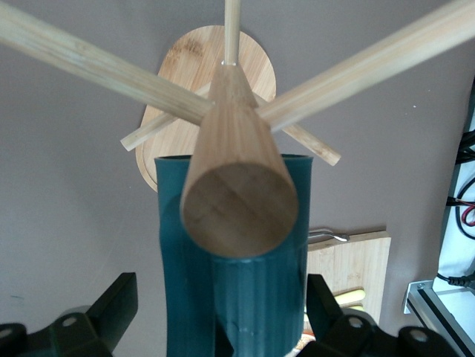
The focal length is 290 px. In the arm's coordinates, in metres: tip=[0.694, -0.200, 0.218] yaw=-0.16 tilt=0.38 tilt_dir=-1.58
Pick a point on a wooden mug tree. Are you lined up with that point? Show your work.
Wooden mug tree: at (240, 201)
Where the gripper would land: (220, 151)
Gap right in the picture: about 0.007 m
Gap up in the picture: about 0.099 m (as if seen from straight overhead; perspective puts the point's pixel below the landing spot)
Picture right, in the arm's axes = (cos(yaw), sin(yaw)) = (cos(-0.16), sin(-0.16)) = (0.987, -0.159)
Picture up, in the arm's axes = (-sin(yaw), cos(yaw)) = (0.159, 0.987)
Move = gap right * picture right + gap up * picture up = 0.007 * (0.987, -0.159) + 0.099 * (0.159, 0.987) = (0.023, 0.097) m
New position = tip + move = (0.694, -0.200) + (0.023, 0.097) = (0.717, -0.103) m
Distance to move = sqrt(0.023^2 + 0.097^2) = 0.100 m
Lined up (within 0.02 m)? 0.100 >= 0.02, so no
